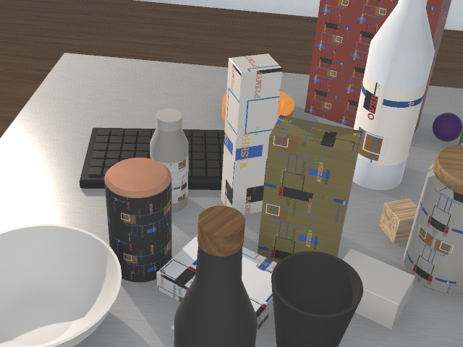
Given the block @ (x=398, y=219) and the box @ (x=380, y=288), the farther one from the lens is the block.
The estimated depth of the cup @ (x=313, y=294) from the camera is 61.4 centimetres.
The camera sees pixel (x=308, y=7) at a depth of 355.7 centimetres.
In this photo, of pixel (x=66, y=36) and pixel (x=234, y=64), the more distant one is pixel (x=66, y=36).
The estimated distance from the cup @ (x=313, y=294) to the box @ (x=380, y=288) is 7.0 centimetres.
